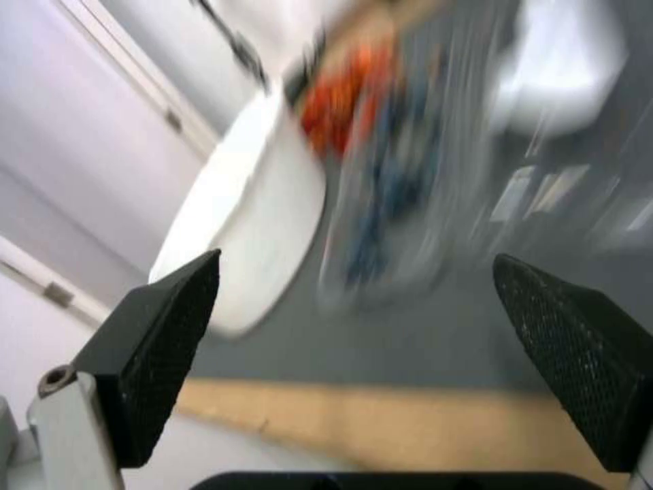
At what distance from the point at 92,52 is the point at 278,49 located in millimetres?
460

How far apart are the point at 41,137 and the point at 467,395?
1121 mm

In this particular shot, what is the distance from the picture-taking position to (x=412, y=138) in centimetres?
31.2

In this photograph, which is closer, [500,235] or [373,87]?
[500,235]

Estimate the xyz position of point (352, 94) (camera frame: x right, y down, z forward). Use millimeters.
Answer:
(33, -145, 416)

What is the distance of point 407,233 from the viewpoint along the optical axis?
0.254m

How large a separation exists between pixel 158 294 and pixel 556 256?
0.589ft

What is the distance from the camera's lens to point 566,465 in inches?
4.95

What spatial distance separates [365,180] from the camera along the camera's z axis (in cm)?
33.9

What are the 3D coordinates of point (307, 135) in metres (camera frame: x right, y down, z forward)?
(-0.026, -0.119, 0.471)

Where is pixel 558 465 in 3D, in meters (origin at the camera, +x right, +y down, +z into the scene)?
(0.091, 0.064, 0.127)

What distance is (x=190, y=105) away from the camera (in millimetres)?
921

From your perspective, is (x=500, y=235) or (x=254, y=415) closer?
(x=500, y=235)

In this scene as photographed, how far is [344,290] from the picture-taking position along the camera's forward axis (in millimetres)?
277

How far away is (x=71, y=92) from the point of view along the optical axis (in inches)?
32.93

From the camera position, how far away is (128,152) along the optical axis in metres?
0.907

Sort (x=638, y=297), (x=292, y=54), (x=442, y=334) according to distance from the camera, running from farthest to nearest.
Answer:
(x=292, y=54) > (x=442, y=334) > (x=638, y=297)

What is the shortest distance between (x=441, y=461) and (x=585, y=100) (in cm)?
15.8

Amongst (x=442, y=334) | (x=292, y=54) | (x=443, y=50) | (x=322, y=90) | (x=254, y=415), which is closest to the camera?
(x=442, y=334)

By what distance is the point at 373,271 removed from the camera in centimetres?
26.1

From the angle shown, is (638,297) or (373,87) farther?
(373,87)

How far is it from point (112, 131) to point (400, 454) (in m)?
0.988

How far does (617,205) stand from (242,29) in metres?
0.882
